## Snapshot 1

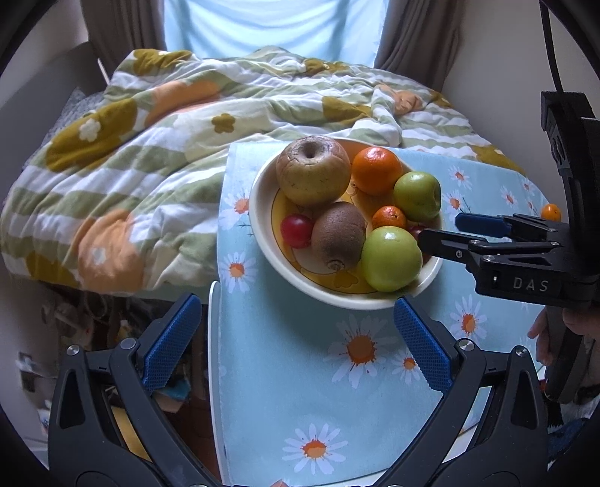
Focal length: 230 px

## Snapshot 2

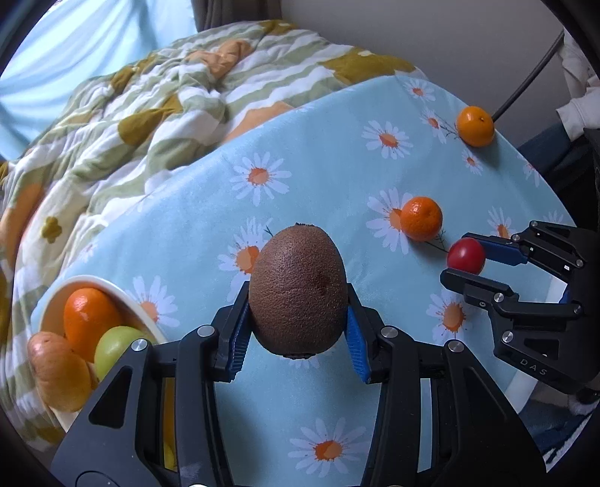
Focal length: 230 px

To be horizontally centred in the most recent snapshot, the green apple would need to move right.
